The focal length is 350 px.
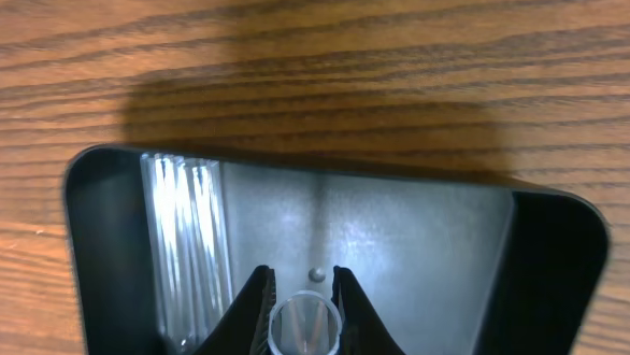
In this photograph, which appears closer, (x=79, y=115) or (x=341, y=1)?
(x=341, y=1)

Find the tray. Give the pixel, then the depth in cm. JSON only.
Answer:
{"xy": [547, 272], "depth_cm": 13.4}

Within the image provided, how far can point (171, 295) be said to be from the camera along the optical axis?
17.7 centimetres

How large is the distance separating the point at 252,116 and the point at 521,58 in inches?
4.40

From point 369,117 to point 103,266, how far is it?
129 millimetres

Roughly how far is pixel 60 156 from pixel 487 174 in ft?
0.66

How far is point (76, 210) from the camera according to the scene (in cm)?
13.0

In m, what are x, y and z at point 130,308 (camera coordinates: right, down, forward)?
(-0.088, 0.062, 0.163)

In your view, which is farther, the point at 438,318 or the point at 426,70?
the point at 438,318

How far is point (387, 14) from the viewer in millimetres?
139

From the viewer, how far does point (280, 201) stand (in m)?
0.16

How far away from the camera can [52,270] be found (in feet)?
0.61

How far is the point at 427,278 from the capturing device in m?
0.17

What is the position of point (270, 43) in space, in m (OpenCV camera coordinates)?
(-0.019, -0.055, 0.145)

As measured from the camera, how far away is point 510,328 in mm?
153

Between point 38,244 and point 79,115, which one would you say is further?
point 38,244

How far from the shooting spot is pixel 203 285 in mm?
175

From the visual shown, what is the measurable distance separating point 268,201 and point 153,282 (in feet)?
0.24
